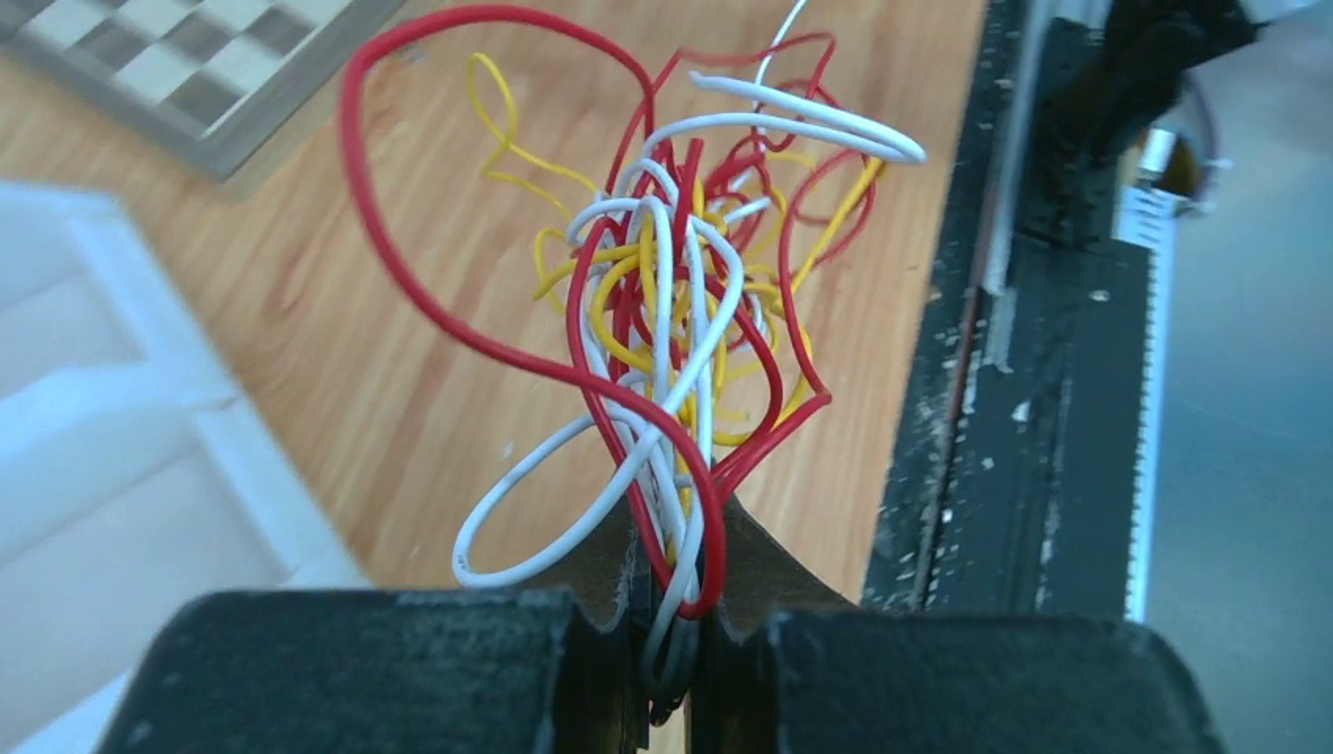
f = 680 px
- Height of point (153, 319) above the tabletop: 4.2 centimetres.
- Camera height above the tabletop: 37.5 centimetres.
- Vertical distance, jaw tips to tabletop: 22.9 centimetres.
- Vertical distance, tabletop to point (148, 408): 5.8 centimetres.
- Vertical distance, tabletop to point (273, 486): 3.9 centimetres.
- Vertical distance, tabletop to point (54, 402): 8.0 centimetres.
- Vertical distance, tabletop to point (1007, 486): 0.0 centimetres.
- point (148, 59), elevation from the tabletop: 2.7 centimetres.
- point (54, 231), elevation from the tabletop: 3.7 centimetres.
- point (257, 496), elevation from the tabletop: 4.4 centimetres.
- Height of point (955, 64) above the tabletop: 0.0 centimetres.
